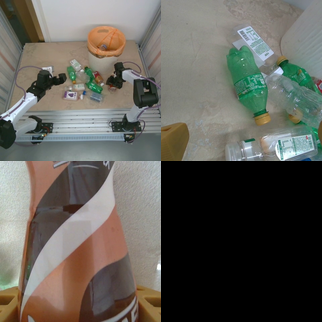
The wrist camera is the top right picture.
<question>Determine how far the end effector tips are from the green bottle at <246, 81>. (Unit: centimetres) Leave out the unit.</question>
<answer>14.9</answer>
